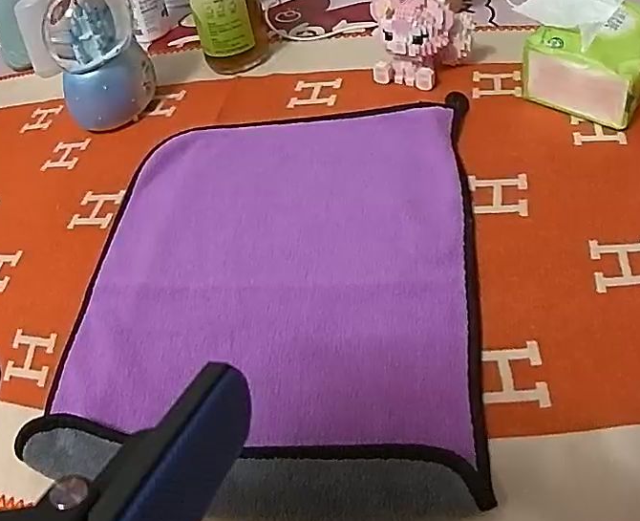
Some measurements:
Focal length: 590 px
please estimate depth for the point at (388, 168)
(in centimeters) Roughly is fine. Reply in plain English.
45 cm from the camera.
i need the depth for the point at (593, 145)
(in centimeters) Roughly is fine. Reply in plain English.
About 43 cm from the camera.
Find the depth of the point at (497, 113). (in centimeters) Roughly is fine. Reply in plain English.
Around 48 cm.
how far away is the point at (550, 23) from the camera in this shot
(in centimeters) Roughly is fine. Reply in plain English.
44 cm from the camera.
